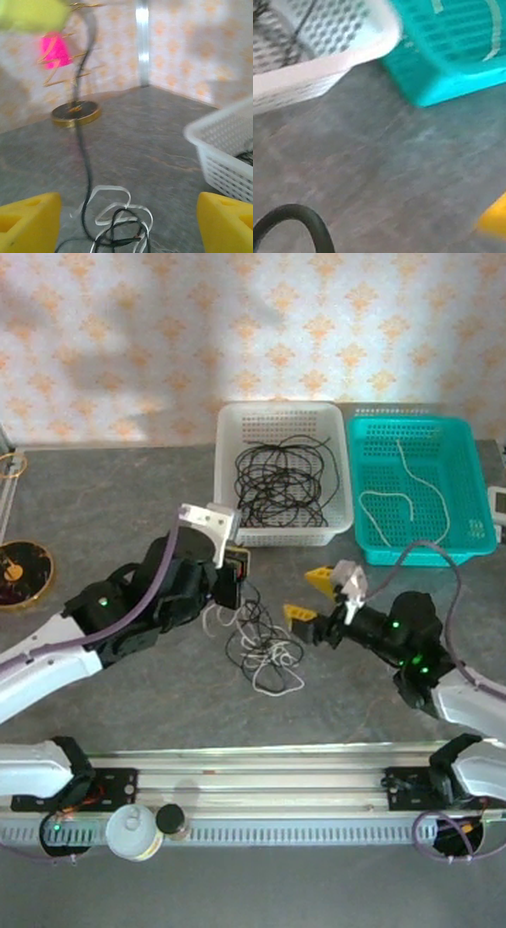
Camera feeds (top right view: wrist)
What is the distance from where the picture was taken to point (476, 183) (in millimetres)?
462

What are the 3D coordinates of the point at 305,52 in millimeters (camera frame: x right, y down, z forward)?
(-74, -74, 472)

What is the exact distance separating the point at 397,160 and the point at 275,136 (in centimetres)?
11.3

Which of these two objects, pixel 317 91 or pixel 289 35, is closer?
pixel 317 91

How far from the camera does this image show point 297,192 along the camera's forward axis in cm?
40.3

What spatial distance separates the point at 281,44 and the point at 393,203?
0.189m

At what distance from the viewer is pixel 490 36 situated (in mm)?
575

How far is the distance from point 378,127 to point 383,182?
57mm

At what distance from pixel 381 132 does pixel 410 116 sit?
3.9 centimetres

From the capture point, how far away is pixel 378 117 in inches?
18.47

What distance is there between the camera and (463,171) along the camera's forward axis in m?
0.466

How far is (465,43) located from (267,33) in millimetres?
224

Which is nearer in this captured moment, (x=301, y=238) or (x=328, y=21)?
(x=301, y=238)

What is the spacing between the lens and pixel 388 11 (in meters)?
0.396

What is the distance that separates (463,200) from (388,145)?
84mm

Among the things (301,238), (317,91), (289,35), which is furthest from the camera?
(289,35)

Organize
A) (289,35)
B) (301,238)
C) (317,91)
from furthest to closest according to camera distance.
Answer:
(289,35)
(317,91)
(301,238)

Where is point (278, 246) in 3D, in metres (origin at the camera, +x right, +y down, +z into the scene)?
(-0.079, 0.093, 0.374)

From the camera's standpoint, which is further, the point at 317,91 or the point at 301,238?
the point at 317,91

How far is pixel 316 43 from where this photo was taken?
0.466 meters

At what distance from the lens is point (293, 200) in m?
0.399

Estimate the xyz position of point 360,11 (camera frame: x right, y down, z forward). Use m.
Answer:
(-0.017, -0.099, 0.413)

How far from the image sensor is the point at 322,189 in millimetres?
411
